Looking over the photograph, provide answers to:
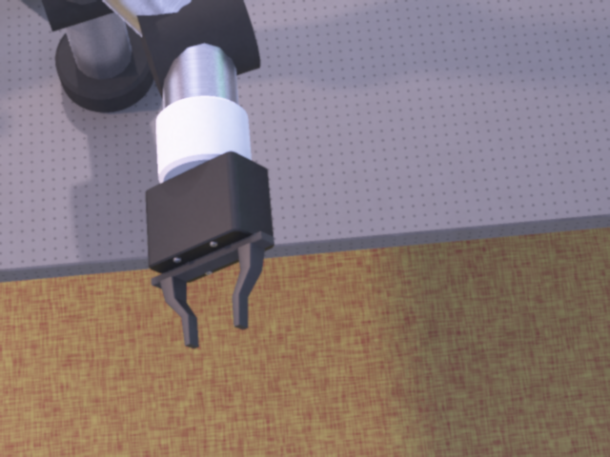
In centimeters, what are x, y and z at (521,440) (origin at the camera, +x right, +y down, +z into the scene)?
(31.7, 31.0, 207.3)

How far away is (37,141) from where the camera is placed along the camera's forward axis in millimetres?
1363

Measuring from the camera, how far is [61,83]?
1368mm

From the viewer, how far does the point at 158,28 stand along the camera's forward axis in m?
1.036

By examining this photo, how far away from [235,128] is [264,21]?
421 mm

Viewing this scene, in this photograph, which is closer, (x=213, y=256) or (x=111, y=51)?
(x=213, y=256)

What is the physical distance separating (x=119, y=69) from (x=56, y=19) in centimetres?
13.5

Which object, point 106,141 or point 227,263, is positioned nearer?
point 227,263

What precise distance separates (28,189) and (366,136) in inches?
12.81

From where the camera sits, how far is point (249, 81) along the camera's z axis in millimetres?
1385

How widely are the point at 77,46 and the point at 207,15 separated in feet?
0.961

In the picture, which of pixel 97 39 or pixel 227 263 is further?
pixel 97 39

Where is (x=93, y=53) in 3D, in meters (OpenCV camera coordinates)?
(-0.194, -0.161, 1.304)

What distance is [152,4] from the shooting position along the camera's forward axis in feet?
3.409

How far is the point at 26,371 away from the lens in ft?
6.975

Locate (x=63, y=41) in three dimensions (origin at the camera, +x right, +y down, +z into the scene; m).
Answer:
(-0.233, -0.180, 1.365)

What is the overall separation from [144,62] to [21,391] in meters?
0.900

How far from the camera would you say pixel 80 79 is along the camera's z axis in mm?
1349

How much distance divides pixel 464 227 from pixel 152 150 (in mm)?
305

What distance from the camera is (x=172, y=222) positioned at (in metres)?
0.996

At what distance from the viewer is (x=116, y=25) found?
50.62 inches
